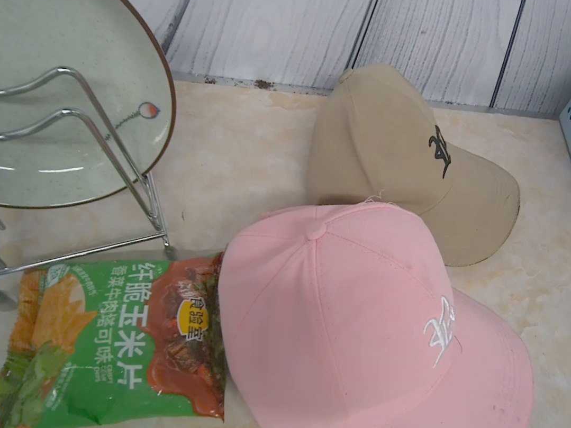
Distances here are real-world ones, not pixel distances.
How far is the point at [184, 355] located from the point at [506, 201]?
0.327 m

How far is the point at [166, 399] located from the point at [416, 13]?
0.429 m

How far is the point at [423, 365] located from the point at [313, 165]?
0.188 m

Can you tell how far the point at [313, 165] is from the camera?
0.326 m

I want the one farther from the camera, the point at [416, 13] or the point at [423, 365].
the point at [416, 13]

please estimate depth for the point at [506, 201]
0.339 m

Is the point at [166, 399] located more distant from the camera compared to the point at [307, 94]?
no

